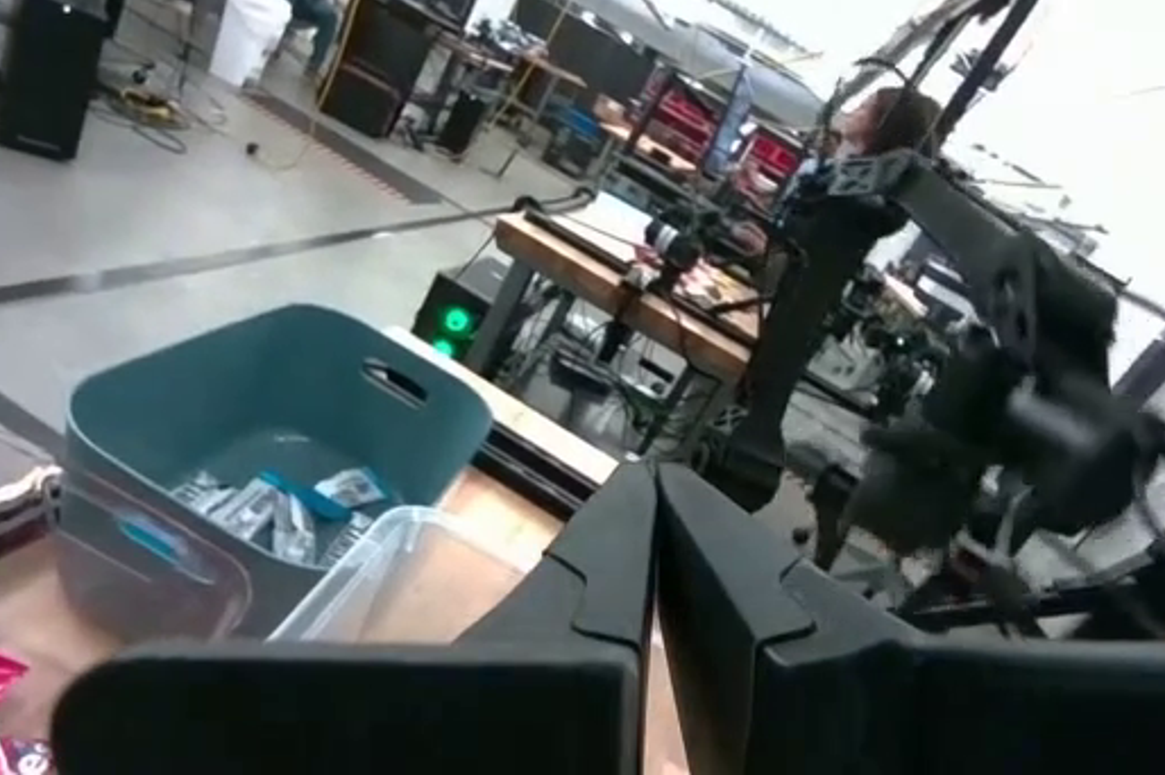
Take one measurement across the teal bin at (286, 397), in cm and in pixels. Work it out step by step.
True size: about 29.0 cm
Edges: (57, 549), (476, 397)
Size in pixels = sqrt((476 - 57)^2 + (549 - 397)^2) = 446 px
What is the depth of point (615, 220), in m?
2.134
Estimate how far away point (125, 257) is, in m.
2.469
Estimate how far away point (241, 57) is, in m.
4.612
